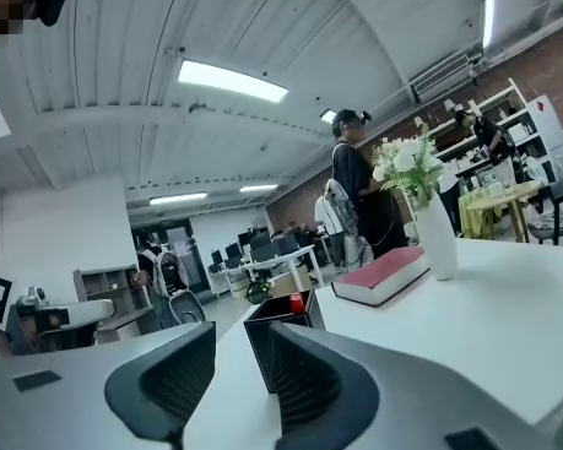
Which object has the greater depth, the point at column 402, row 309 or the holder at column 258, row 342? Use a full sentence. Of the point at column 402, row 309 and the holder at column 258, row 342, the one with the larger depth is the point at column 402, row 309.
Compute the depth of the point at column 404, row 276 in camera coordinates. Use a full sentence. The point at column 404, row 276 appears at a camera distance of 0.41 metres.
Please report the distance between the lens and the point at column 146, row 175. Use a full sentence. The point at column 146, row 175 lies at roughly 2.68 metres from the camera.
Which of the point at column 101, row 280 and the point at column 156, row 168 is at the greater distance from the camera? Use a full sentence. Given the point at column 101, row 280 and the point at column 156, row 168, the farther one from the lens is the point at column 156, row 168.
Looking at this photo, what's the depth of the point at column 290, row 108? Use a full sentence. Along the camera's viewing axis, the point at column 290, row 108 is 2.78 metres out.
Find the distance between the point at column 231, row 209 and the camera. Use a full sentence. From where the picture was taken, the point at column 231, row 209 is about 4.75 metres away.
